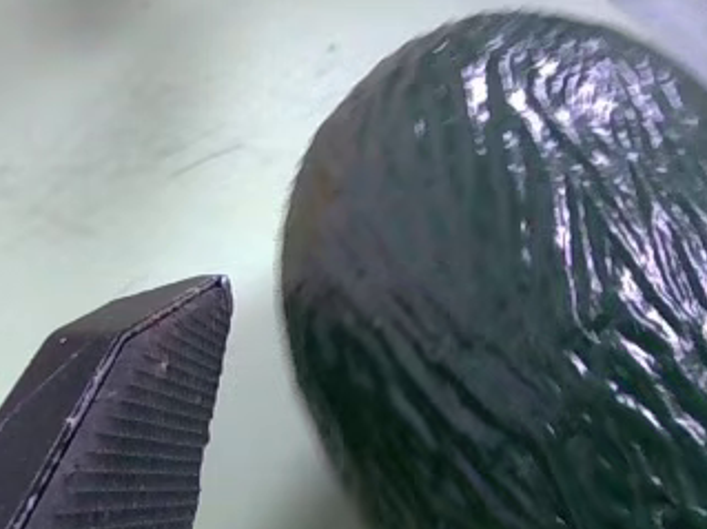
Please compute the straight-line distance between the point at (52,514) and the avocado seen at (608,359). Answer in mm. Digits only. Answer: 43
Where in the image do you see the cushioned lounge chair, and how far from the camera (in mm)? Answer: no cushioned lounge chair visible
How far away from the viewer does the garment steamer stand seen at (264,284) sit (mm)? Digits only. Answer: no garment steamer stand visible
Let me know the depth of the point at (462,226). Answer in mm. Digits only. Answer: 75
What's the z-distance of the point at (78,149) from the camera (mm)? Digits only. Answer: 178
